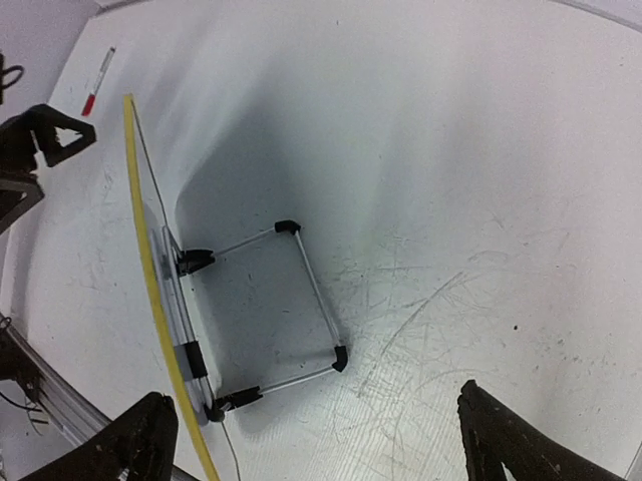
Between the point at 574,416 and the point at 55,79, the one closer to the camera is the point at 574,416.
The Euclidean distance from the point at 574,416 to the point at 55,79 measures 106.4 centimetres.
The camera sees the point at 176,208 at a depth of 40.1 centimetres.
The point at 109,302 sits deeper in the scene than the point at 425,467, by 14.2 centimetres.
Relative to the camera, the point at 588,297 sits at a depth of 25.5 centimetres.
